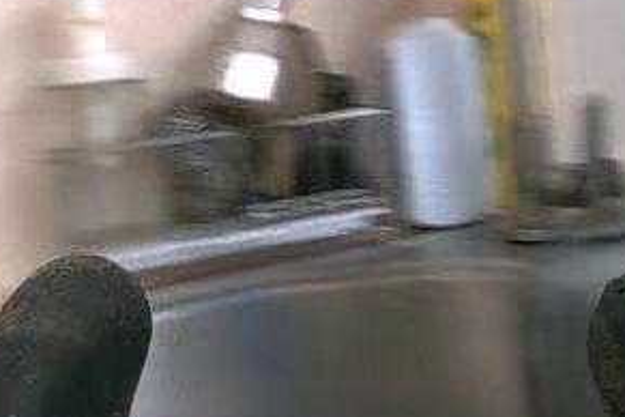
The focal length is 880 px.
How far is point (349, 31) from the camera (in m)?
0.578
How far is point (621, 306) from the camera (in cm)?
9.7
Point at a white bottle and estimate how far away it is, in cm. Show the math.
Location: (432, 59)
Edge pixels: (388, 83), (482, 73)
Size in pixels = √((482 - 388)² + (83 - 73)²) = 95 px
Physical size ≈ 5.9 cm
Distance from the camera = focal length × physical size / size in pixels = 880 × 5.9 / 95 = 54.7 cm
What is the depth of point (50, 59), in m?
0.525
